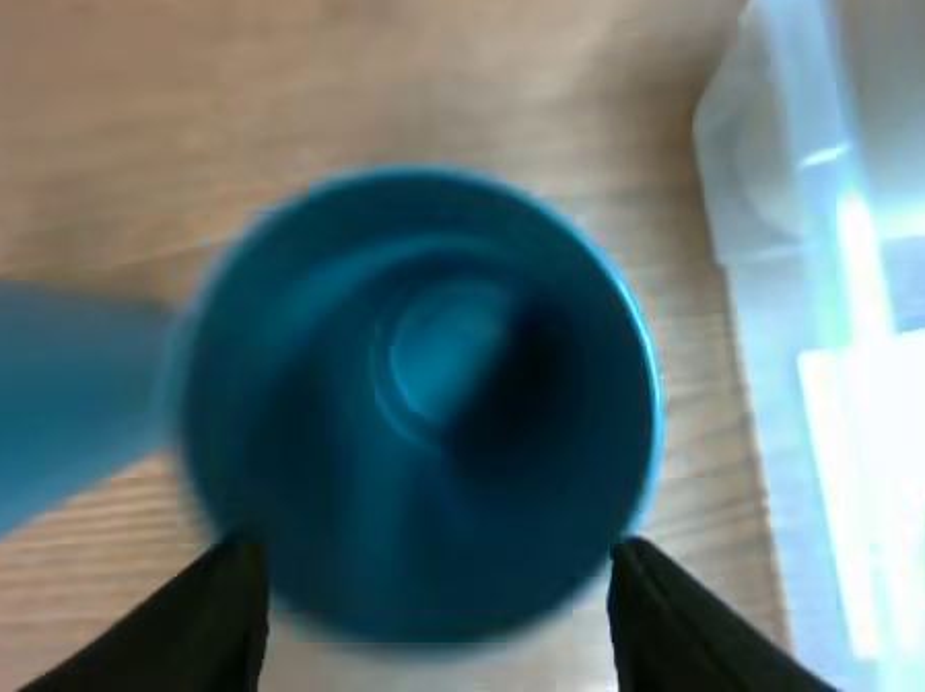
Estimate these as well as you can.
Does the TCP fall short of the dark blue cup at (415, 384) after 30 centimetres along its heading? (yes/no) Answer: No.
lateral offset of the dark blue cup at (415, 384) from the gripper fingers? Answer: 1.1 centimetres to the left.
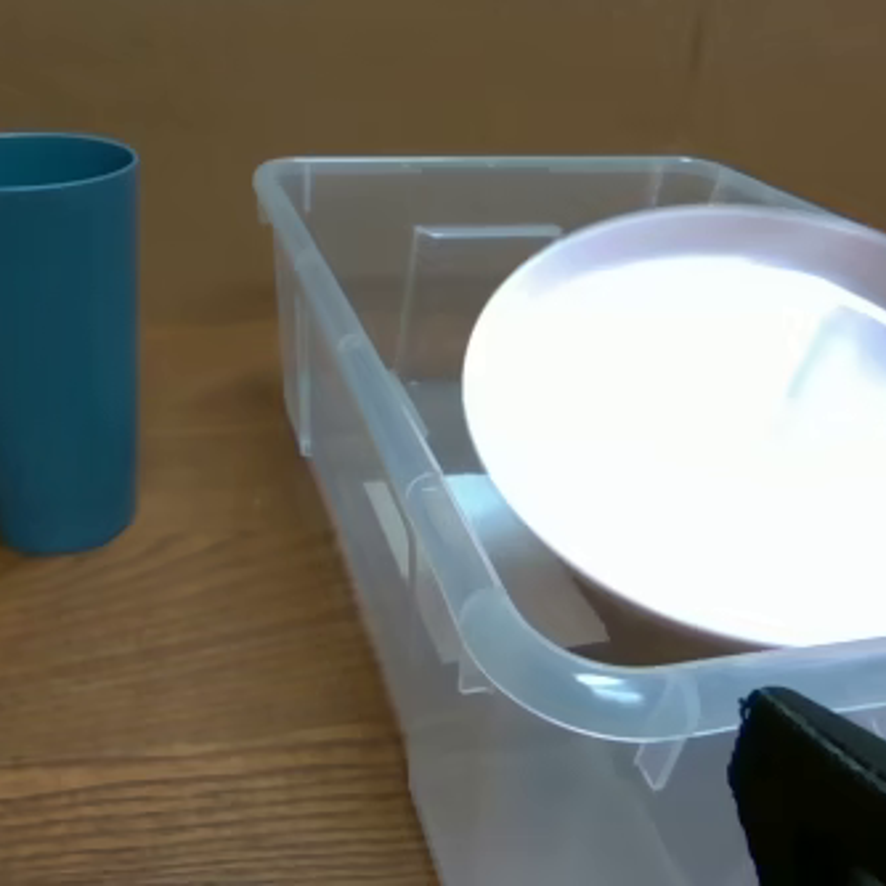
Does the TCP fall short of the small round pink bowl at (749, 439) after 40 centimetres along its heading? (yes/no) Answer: No.
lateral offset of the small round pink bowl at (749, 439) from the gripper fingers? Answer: 16.3 centimetres to the right.
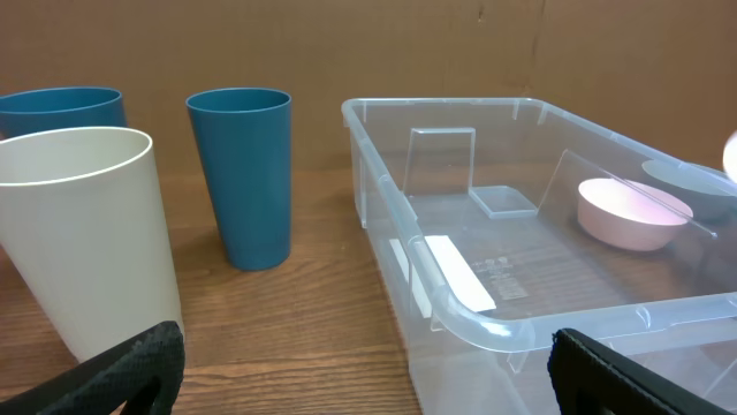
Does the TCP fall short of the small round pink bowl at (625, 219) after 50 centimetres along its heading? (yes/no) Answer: No.
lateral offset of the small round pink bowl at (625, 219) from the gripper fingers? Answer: 25.6 centimetres to the right.
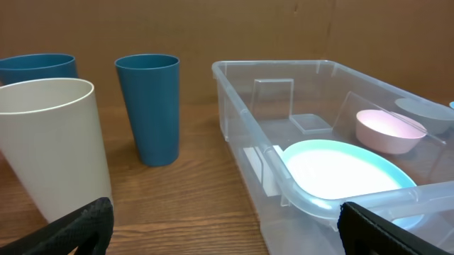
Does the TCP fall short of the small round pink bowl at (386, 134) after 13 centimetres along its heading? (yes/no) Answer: Yes.
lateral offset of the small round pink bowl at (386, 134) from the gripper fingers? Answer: 25.4 centimetres to the right.
